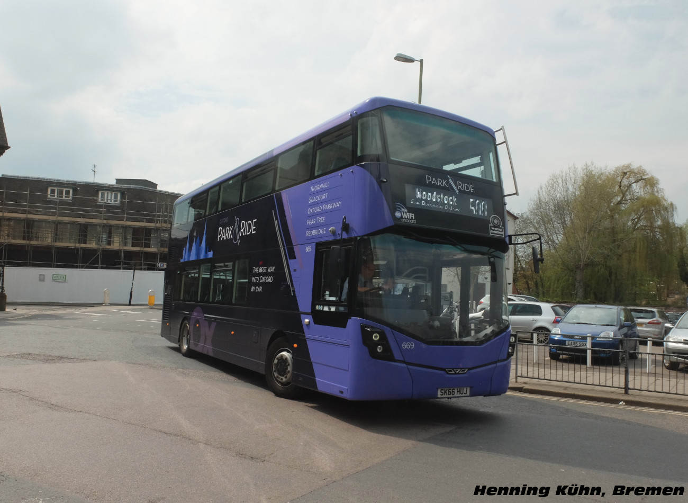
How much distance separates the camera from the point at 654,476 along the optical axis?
5172mm

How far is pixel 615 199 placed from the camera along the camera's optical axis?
139 ft

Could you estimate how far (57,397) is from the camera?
8.16 m

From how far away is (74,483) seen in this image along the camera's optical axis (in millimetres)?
4645

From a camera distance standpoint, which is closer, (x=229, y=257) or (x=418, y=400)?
(x=418, y=400)

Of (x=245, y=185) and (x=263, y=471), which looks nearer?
(x=263, y=471)

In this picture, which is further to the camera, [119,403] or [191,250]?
[191,250]

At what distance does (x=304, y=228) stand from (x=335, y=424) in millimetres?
2922

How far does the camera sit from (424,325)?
7.12 metres

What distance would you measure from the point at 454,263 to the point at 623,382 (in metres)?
5.75

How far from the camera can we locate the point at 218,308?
11.8 m

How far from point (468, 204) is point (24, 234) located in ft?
163

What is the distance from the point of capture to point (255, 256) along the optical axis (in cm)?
1001

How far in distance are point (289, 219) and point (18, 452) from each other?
192 inches

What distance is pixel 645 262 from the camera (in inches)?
1603

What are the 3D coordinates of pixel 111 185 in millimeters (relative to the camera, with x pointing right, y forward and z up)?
(-22821, 53750, 6465)

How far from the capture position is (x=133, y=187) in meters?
53.9

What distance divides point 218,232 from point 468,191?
6.29 meters

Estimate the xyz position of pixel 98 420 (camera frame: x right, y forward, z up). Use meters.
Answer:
(-3.06, 6.83, -2.11)

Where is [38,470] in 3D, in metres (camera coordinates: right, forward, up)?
(-2.76, 4.95, -1.98)

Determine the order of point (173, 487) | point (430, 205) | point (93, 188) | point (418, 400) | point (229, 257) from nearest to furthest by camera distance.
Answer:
point (173, 487), point (430, 205), point (418, 400), point (229, 257), point (93, 188)

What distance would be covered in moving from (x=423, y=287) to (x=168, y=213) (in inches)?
1923

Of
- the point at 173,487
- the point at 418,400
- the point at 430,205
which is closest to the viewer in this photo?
the point at 173,487
